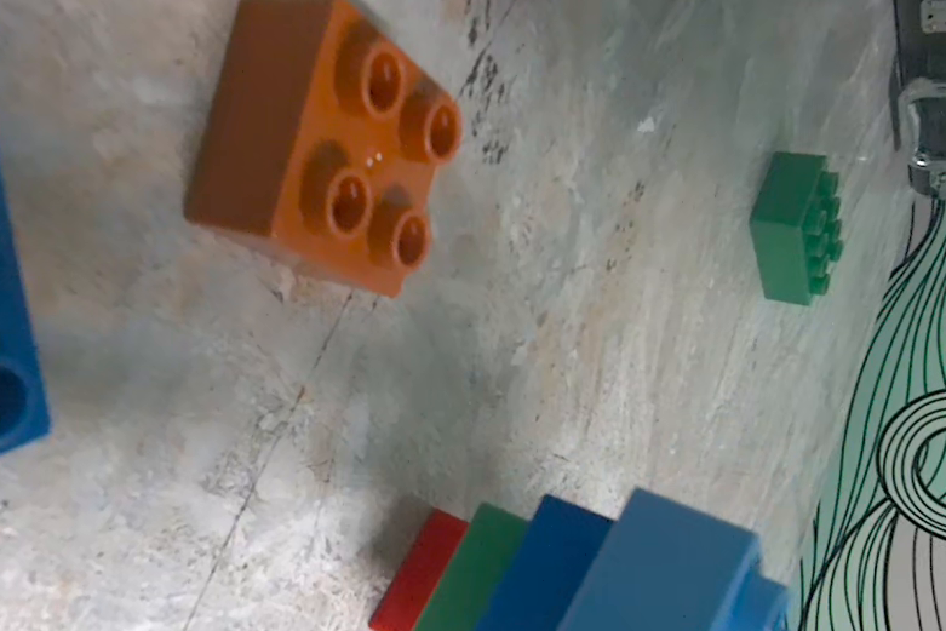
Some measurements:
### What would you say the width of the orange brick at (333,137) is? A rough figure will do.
4 centimeters

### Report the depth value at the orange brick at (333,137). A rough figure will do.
12 centimeters

